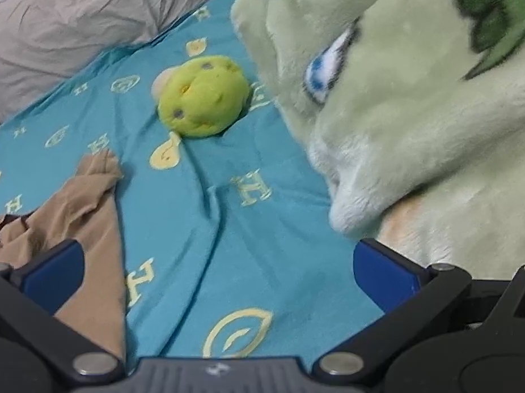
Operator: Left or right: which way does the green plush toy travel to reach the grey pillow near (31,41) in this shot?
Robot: left
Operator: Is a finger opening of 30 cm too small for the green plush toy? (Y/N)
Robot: N
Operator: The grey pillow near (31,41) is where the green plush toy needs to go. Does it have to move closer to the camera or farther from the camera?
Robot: farther
